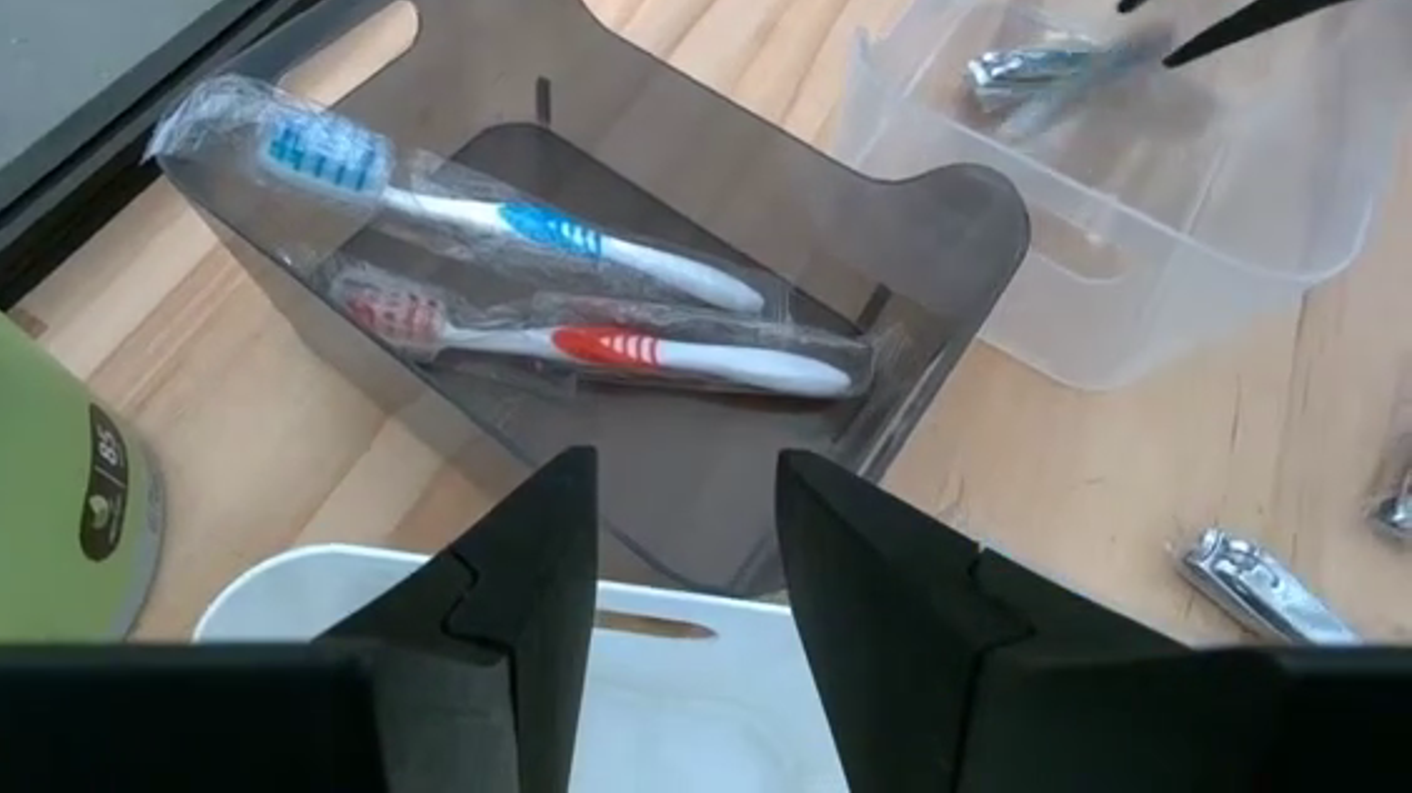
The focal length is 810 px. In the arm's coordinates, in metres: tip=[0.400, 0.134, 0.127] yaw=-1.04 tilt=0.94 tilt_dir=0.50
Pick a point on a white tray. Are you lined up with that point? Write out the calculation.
White tray: pixel (662, 669)
Going straight down, the gripper lands at: (641, 667)
Gap right in the picture ≈ 0.006 m
Gap up in the picture ≈ 0.000 m
Picture right, in the arm's axes = (cos(yaw), sin(yaw)) = (cos(-1.04), sin(-1.04)) = (0.506, -0.862)
Picture up, in the arm's axes = (-sin(yaw), cos(yaw)) = (0.862, 0.506)
Move = gap right × picture right + gap up × picture up = 0.006 × (0.506, -0.862) + 0.000 × (0.862, 0.506) = (0.003, -0.005) m
Goal = tip + move = (0.400, 0.134) + (0.003, -0.005) = (0.403, 0.129) m
Distance to move = √(0.003² + (-0.005)²) = 0.006 m
Lined up (within 0.02 m)? 0.006 < 0.02, so yes
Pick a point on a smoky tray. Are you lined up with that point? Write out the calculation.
Smoky tray: pixel (950, 218)
Going straight down, the gripper lands at: (641, 667)
Gap right in the picture ≈ 0.083 m
Gap up in the picture ≈ 0.108 m
Picture right, in the arm's axes = (cos(yaw), sin(yaw)) = (cos(-1.04), sin(-1.04)) = (0.506, -0.862)
Picture up, in the arm's axes = (-sin(yaw), cos(yaw)) = (0.862, 0.506)
Move = gap right × picture right + gap up × picture up = 0.083 × (0.506, -0.862) + 0.108 × (0.862, 0.506) = (0.135, -0.017) m
Goal = tip + move = (0.400, 0.134) + (0.135, -0.017) = (0.535, 0.117) m
Distance to move = √(0.135² + (-0.017)²) = 0.136 m
Lined up (within 0.02 m)? 0.136 ≥ 0.02, so no
